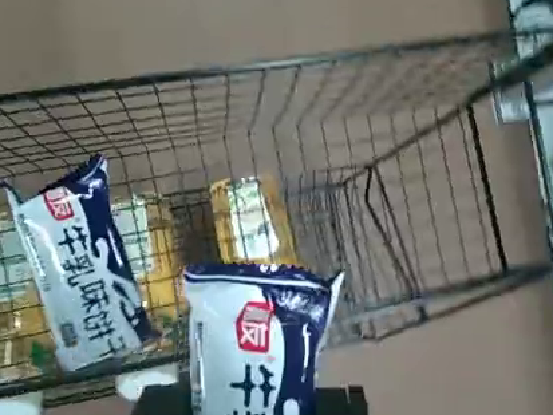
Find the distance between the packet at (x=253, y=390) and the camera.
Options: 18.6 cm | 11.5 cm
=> 11.5 cm
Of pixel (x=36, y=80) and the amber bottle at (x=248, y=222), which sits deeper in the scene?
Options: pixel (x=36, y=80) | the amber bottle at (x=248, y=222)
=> pixel (x=36, y=80)
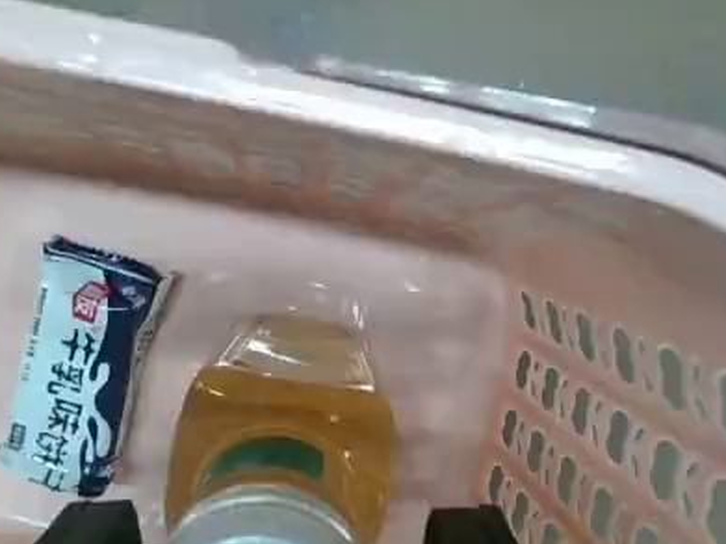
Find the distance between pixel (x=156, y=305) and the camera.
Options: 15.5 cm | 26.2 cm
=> 26.2 cm
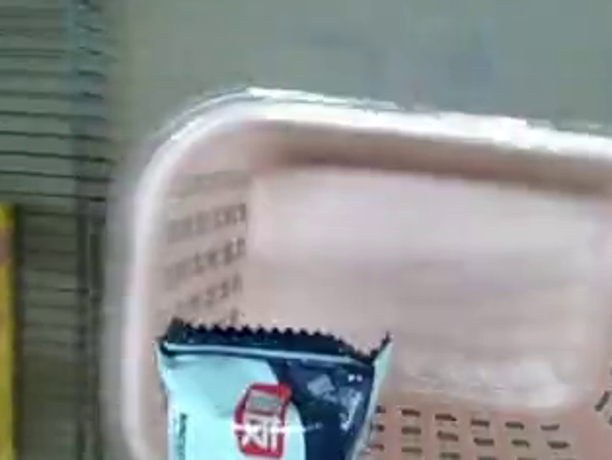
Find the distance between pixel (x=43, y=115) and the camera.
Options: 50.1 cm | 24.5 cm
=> 50.1 cm
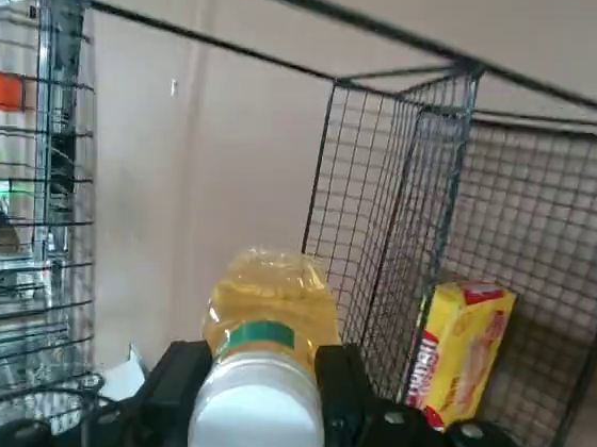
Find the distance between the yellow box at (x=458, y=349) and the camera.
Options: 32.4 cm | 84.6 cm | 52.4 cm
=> 32.4 cm
